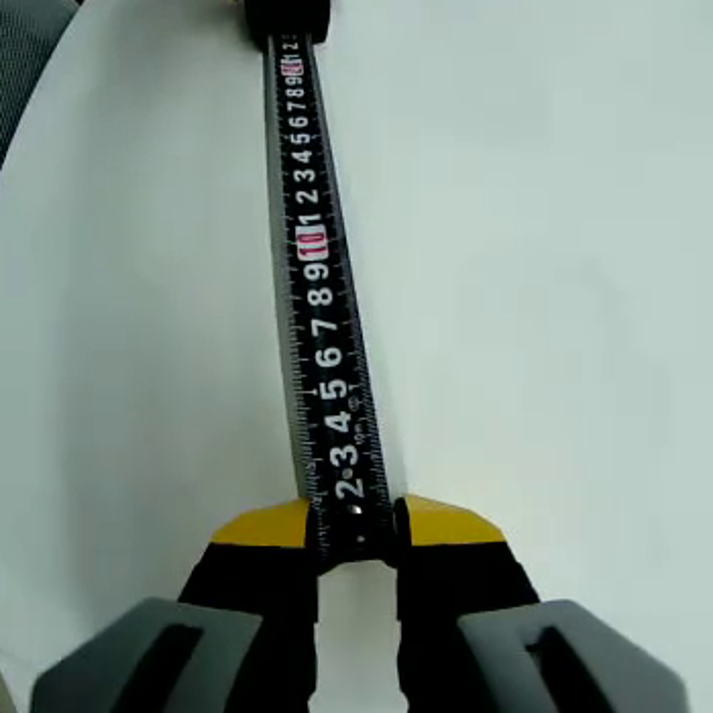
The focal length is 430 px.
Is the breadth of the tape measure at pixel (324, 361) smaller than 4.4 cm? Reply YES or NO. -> YES
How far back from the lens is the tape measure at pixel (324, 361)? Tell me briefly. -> 13 cm from the camera.
